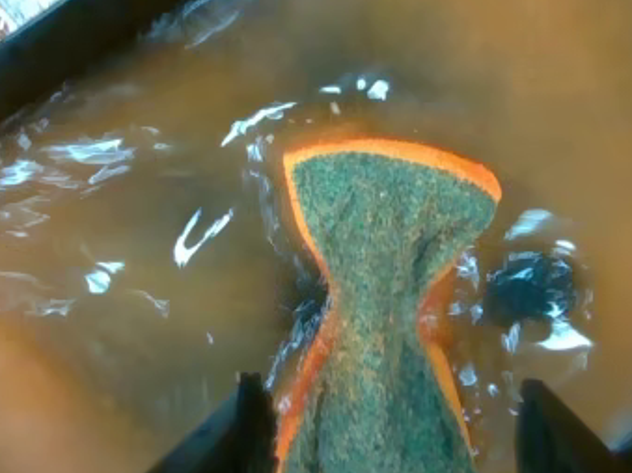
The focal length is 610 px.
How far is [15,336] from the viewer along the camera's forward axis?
6.57 inches

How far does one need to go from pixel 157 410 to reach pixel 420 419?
7.2 cm

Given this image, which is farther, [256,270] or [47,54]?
[256,270]

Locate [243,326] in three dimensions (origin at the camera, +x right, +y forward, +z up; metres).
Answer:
(-0.019, 0.170, -0.024)

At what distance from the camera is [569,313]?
0.17 metres

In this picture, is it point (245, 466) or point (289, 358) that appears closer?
point (245, 466)

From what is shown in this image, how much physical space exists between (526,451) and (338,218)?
0.07m

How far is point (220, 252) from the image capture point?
0.547 feet

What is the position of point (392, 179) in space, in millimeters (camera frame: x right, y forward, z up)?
(18, 139, 13)

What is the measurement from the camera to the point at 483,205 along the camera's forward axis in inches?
5.63

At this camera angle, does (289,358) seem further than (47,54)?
Yes

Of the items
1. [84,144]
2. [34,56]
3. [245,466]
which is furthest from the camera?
[84,144]

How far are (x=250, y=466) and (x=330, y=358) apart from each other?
6.3 cm

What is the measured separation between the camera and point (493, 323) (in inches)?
6.81

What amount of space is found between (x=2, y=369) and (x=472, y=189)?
12.8 cm

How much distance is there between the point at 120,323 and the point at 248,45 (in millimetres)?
80

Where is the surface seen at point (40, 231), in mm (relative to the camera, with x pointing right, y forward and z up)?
(-69, 164, 2)

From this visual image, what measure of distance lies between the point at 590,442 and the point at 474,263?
0.10 metres

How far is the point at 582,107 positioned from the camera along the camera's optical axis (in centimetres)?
16.5

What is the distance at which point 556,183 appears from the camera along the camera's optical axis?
168 mm

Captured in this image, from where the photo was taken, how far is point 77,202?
16.3cm

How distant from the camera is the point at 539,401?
0.271 feet

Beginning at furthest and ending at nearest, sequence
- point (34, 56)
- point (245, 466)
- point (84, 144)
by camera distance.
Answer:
point (84, 144) → point (34, 56) → point (245, 466)
